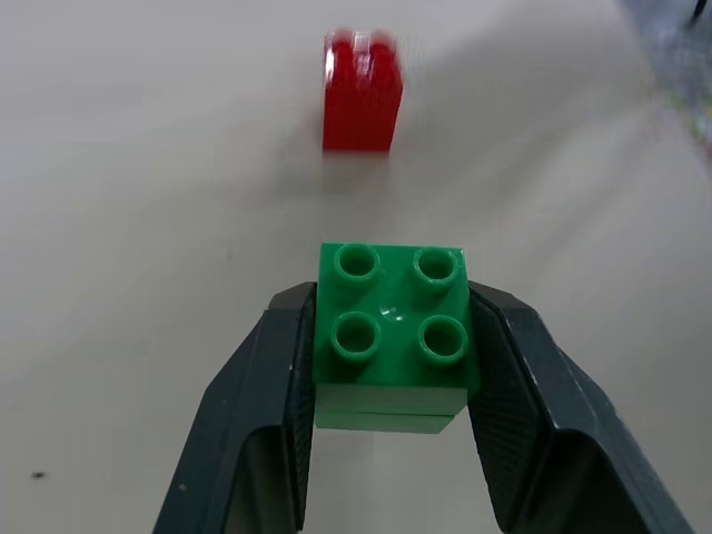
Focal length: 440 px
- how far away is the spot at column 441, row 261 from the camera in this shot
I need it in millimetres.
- The spot at column 441, row 261 sits about 91 mm away.
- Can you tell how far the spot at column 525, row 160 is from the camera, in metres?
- Somewhere near 0.207 m.
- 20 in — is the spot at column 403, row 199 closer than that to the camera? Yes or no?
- yes
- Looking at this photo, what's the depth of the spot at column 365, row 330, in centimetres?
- 8.2 cm.
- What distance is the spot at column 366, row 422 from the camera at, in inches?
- The depth is 3.8 in.
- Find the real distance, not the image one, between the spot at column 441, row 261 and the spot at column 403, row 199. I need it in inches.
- Approximately 4.1 in.
